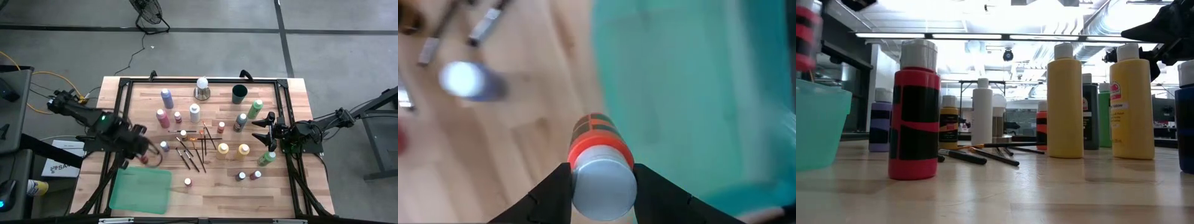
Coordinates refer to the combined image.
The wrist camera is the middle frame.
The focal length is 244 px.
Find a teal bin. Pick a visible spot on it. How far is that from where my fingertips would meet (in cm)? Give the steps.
Where the fingertips would meet: pixel (603, 179), depth ~ 11.0 cm
Teal bin: pixel (699, 97), depth ~ 31.0 cm
Forward = object depth - fingertip depth = 31.0 - 11.0 = 20.0 cm
Right of the fingertips ~ 14.2 cm
Down from the fingertips ~ -6.9 cm
Distance = sqrt(forward**2 + right**2 + down**2) = sqrt(20.0**2 + 14.2**2 + (-6.9)**2) = 25.5 cm
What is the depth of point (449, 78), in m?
0.186
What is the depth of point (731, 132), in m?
0.321
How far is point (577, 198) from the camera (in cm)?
9.8
